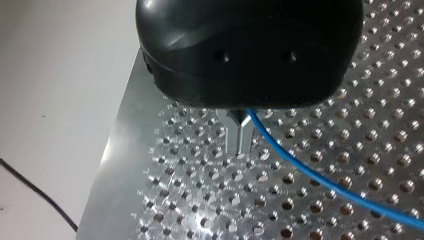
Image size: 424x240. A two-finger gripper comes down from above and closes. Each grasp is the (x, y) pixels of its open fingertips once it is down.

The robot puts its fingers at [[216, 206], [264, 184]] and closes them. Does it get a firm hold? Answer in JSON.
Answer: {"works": false, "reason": "misses"}

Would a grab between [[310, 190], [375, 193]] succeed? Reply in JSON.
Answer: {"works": false, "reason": "slips"}

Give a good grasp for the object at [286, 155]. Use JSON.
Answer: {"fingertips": [[272, 169], [292, 137]]}

